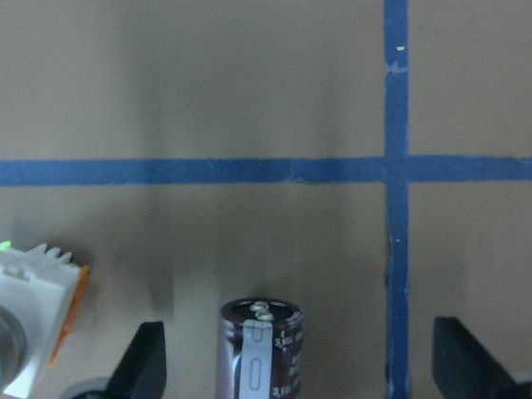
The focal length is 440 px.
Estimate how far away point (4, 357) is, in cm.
10.8
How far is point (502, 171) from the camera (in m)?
0.181
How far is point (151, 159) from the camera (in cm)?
16.7
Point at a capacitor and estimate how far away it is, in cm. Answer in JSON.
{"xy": [261, 328], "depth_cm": 14.4}
